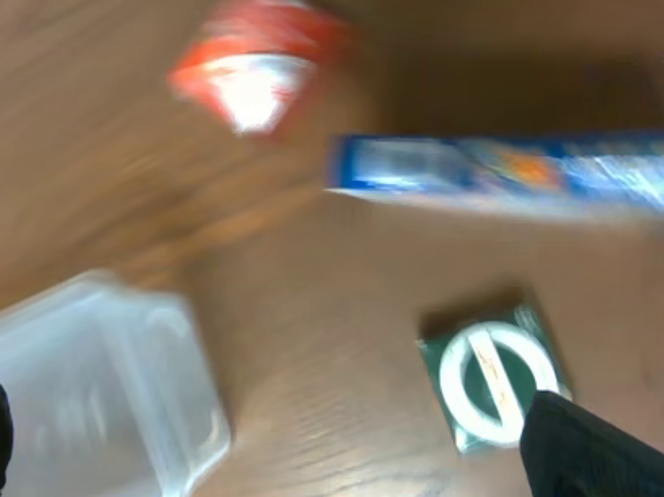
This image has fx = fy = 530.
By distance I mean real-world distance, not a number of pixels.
how far apart the spot at pixel 149,207 and the spot at pixel 382,404 -> around 20.5 cm
Give me the depth of the spot at pixel 225,59. -> around 31.8 cm
What is the depth value of the spot at pixel 307,452? -> around 33.1 cm
Has the spot at pixel 382,404 got more than 64 cm of space between it and the camera? -> no
Depth to the spot at pixel 410,266, please. -> around 32.3 cm
Which one is more distant from the lens: the spot at pixel 643,489 or the spot at pixel 134,64? -> the spot at pixel 134,64
what depth is the spot at pixel 149,207 at -> around 36.4 cm
